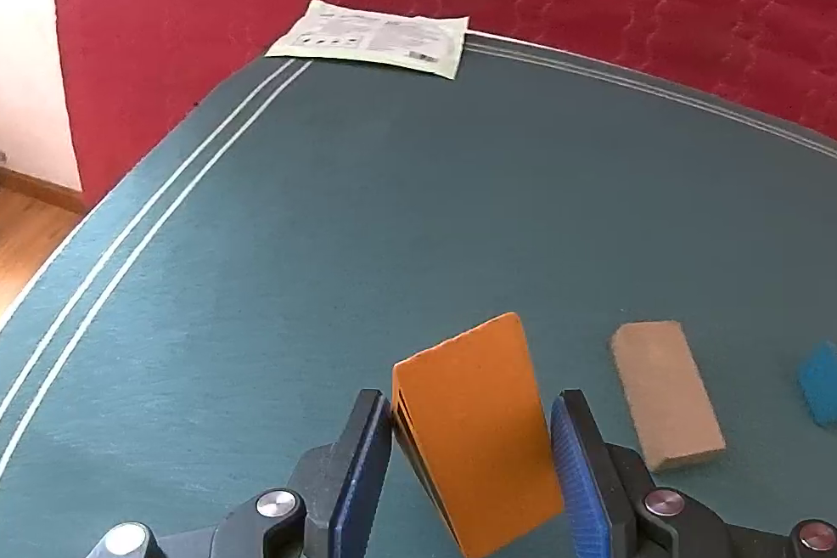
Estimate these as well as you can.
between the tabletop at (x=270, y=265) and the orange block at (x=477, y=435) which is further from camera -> The tabletop
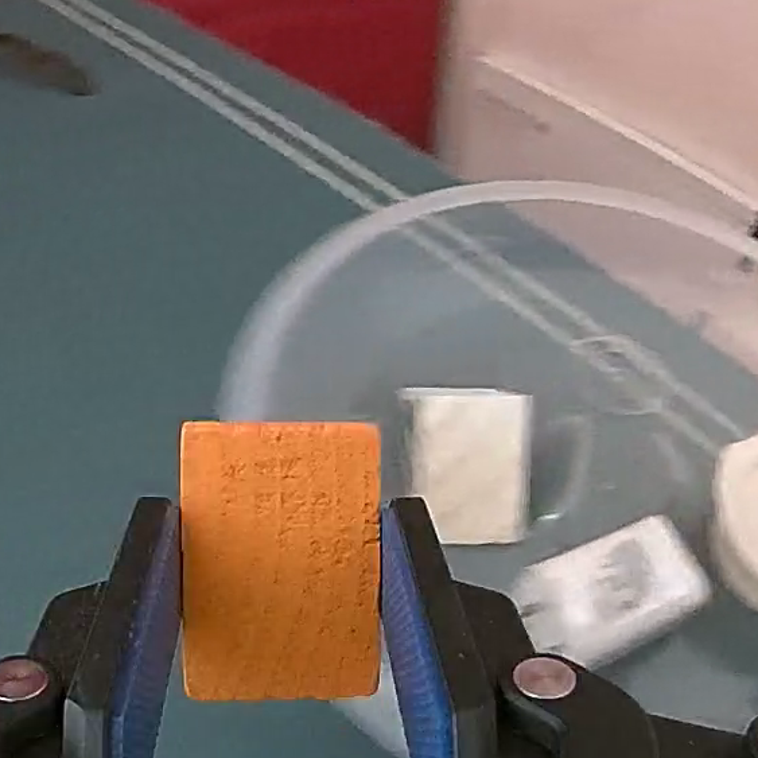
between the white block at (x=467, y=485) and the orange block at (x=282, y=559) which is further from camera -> The white block
